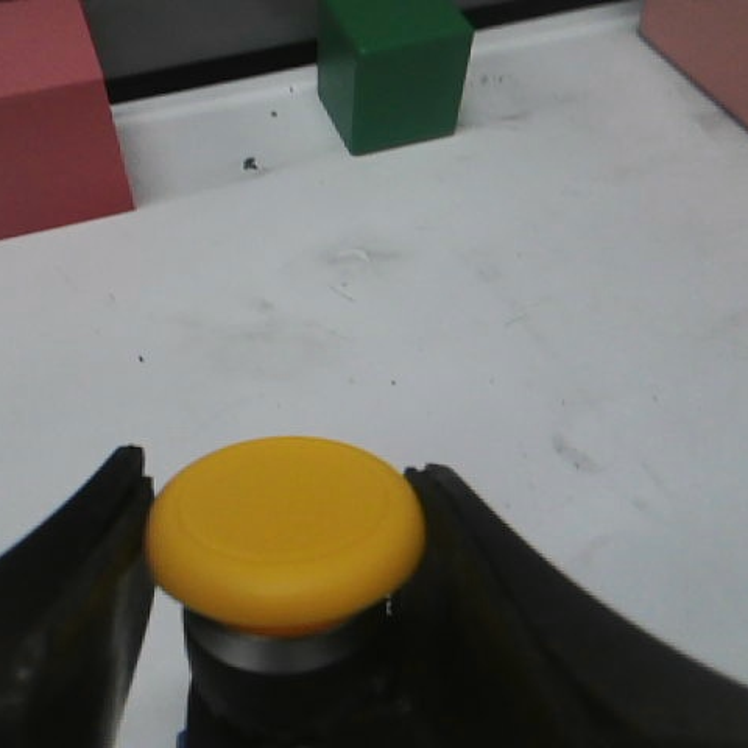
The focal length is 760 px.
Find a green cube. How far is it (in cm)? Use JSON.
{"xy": [391, 55], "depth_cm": 29.6}
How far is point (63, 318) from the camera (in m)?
0.276
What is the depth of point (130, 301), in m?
0.281
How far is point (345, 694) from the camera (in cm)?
9.8
